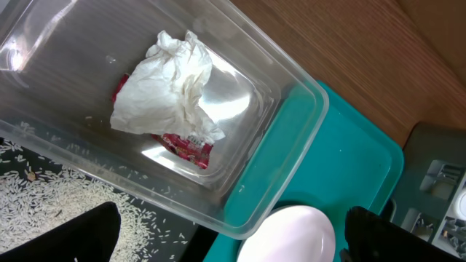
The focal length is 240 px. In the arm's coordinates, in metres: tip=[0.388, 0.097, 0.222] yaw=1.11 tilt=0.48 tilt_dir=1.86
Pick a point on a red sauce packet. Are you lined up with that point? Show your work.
Red sauce packet: at (193, 150)
Where the gripper would land: (175, 140)
Gap right in the picture ≈ 0.020 m
Gap up in the picture ≈ -0.013 m
Picture right, in the arm's axes = (cos(yaw), sin(yaw)) = (cos(1.11), sin(1.11)) = (0.445, 0.896)
Picture up, in the arm's axes = (-sin(yaw), cos(yaw)) = (-0.896, 0.445)
Move = gap right × picture right + gap up × picture up = 0.020 × (0.445, 0.896) + (-0.013) × (-0.896, 0.445) = (0.021, 0.012) m
New position = tip + move = (0.388, 0.097) + (0.021, 0.012) = (0.409, 0.109) m
Distance to move = √(0.021² + 0.012²) = 0.024 m
Lined up (within 0.02 m)? 0.024 ≥ 0.02, so no
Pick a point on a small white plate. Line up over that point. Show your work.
Small white plate: at (293, 237)
Where the gripper would land: (175, 140)
Gap right in the picture ≈ 0.197 m
Gap up in the picture ≈ -0.186 m
Picture right, in the arm's axes = (cos(yaw), sin(yaw)) = (cos(1.11), sin(1.11)) = (0.445, 0.896)
Picture up, in the arm's axes = (-sin(yaw), cos(yaw)) = (-0.896, 0.445)
Move = gap right × picture right + gap up × picture up = 0.197 × (0.445, 0.896) + (-0.186) × (-0.896, 0.445) = (0.254, 0.094) m
New position = tip + move = (0.388, 0.097) + (0.254, 0.094) = (0.642, 0.191) m
Distance to move = √(0.254² + 0.094²) = 0.271 m
Lined up before the move (within 0.02 m)? 0.271 ≥ 0.02, so no
